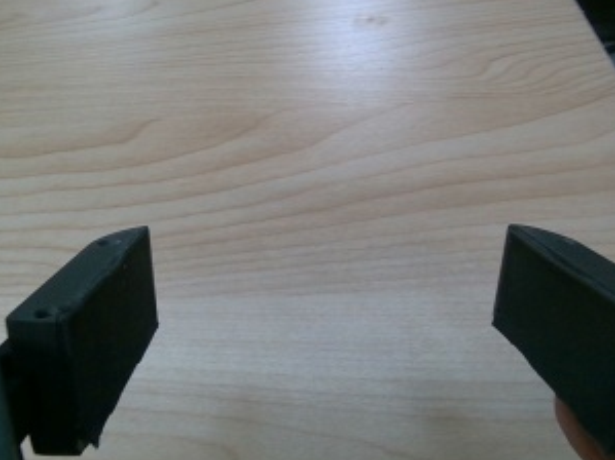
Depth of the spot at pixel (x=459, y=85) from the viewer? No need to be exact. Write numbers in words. nineteen centimetres
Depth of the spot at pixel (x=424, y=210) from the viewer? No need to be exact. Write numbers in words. sixteen centimetres
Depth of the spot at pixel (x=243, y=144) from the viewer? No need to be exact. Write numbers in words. eighteen centimetres
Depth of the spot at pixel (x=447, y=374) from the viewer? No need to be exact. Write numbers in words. thirteen centimetres
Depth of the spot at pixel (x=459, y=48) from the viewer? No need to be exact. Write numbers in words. twenty-one centimetres
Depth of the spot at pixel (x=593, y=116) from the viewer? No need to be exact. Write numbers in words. eighteen centimetres
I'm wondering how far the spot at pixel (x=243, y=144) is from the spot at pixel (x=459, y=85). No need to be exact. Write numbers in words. ten centimetres
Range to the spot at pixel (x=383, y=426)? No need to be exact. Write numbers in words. twelve centimetres
